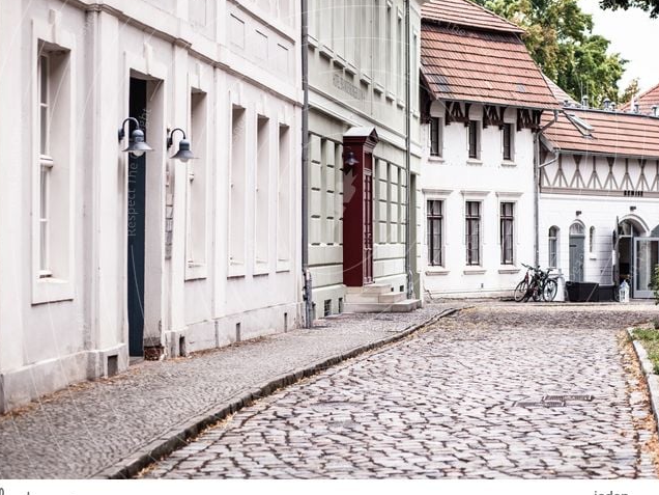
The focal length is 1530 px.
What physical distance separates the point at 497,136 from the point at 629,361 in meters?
29.1

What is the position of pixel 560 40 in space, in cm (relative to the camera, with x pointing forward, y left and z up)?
(2748, -416, 372)

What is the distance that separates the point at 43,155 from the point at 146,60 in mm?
2761

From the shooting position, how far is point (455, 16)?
41.9 m

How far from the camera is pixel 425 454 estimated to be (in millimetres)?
10161

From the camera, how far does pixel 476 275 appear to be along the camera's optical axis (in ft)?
139

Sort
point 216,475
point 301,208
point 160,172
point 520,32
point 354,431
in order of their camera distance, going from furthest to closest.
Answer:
point 520,32 > point 301,208 > point 160,172 > point 354,431 > point 216,475

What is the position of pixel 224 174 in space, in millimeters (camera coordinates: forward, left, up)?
(19393, 1334, 920)

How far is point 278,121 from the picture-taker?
22752 millimetres

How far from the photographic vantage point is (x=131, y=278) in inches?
648

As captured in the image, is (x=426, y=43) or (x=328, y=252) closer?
(x=328, y=252)

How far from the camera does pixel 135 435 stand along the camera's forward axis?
10.4m

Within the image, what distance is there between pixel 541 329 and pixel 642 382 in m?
10.6

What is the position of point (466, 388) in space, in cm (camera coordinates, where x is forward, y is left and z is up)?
(1477, -133, -136)

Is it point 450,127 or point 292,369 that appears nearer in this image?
point 292,369

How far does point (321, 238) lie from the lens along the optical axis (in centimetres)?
2699

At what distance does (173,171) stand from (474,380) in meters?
4.19

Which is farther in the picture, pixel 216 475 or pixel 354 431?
pixel 354 431

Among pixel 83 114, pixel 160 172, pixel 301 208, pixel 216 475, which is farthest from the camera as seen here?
pixel 301 208

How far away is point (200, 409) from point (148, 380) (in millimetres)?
2278

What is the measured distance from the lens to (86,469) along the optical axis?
8.79 m

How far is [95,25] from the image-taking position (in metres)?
14.0

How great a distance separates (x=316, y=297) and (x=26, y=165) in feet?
48.3
